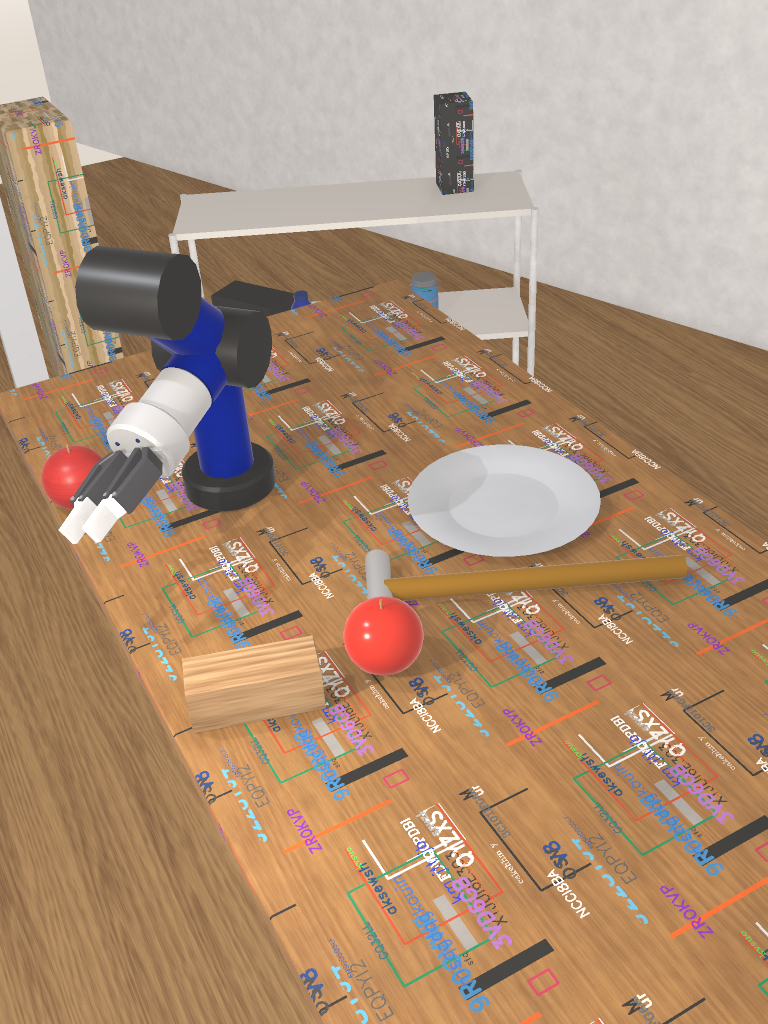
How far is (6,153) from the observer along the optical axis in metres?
2.522

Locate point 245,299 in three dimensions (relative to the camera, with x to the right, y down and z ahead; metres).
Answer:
(-0.312, -0.478, 2.464)

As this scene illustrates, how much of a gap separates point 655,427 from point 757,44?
1.084m

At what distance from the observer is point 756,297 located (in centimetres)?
338.9

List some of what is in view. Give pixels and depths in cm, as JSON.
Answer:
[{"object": "plate", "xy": [504, 500], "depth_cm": 130.1}]

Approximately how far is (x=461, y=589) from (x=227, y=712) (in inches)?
11.14

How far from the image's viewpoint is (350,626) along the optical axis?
1056mm

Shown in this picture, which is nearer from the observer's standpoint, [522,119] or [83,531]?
[83,531]

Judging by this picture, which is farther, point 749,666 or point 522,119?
point 522,119

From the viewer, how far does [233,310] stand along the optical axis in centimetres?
119.7

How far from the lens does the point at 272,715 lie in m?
1.042

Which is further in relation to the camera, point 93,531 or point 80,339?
point 80,339

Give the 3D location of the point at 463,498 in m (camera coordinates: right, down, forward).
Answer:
(0.095, -0.016, 1.309)

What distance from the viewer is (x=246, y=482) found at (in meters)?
1.307

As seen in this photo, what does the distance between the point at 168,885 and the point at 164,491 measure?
95.1 centimetres

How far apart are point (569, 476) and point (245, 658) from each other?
0.488m

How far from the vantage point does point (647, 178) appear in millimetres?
3451

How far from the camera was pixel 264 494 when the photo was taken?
4.369ft
